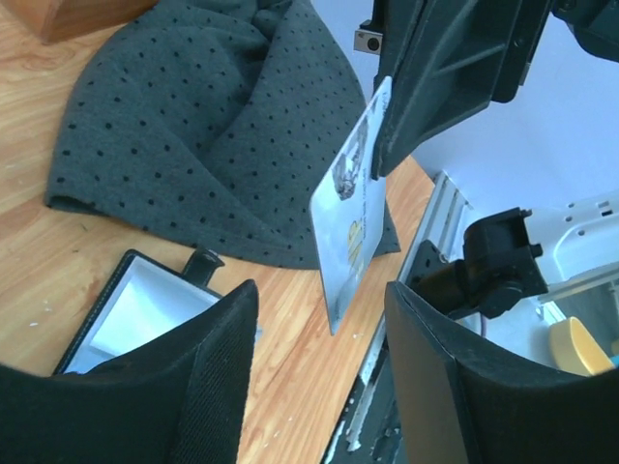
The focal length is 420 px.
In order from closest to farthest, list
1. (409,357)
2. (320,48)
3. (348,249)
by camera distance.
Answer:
(409,357), (348,249), (320,48)

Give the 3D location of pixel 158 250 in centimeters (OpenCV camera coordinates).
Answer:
(-11.0, 1.4, 30.8)

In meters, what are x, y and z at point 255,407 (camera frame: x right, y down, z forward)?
(-0.039, 0.127, 0.301)

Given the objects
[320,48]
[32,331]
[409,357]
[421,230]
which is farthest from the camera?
[421,230]

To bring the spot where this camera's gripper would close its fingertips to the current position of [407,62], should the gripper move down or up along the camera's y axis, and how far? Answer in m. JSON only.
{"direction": "up", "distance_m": 0.074}

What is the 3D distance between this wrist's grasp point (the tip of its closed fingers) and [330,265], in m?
0.026

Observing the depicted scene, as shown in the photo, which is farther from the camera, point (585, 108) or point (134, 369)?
point (585, 108)

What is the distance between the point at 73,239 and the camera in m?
0.274

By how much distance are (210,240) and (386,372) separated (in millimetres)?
215

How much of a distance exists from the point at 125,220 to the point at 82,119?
0.240 ft

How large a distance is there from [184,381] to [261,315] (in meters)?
0.274

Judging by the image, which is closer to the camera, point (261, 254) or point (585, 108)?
point (261, 254)

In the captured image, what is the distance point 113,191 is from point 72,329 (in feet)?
0.303

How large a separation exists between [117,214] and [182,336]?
21.6 cm

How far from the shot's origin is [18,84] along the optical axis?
0.297 m

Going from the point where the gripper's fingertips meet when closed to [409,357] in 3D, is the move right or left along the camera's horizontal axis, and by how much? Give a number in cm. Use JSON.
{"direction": "right", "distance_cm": 2.0}

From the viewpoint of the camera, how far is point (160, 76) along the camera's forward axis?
354 mm

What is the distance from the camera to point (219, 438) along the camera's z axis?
0.305 feet

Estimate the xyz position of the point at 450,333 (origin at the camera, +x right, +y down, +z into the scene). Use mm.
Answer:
(33, 24, 95)

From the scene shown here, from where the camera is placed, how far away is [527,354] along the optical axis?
621 mm

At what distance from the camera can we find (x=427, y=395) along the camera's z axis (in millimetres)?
84

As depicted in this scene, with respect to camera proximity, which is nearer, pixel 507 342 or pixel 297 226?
pixel 297 226

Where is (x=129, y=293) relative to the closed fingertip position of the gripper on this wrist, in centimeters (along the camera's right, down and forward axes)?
(-11.8, 1.9, 11.7)

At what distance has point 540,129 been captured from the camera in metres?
0.635

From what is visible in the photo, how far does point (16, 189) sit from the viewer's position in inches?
10.44

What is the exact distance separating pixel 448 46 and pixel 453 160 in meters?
0.615

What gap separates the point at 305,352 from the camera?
35.3 centimetres
